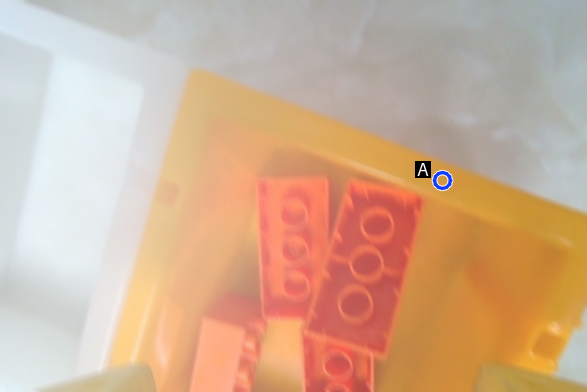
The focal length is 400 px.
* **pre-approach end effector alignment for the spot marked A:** 0.033 meters right, 0.041 meters up.
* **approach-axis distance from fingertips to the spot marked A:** 0.028 meters.
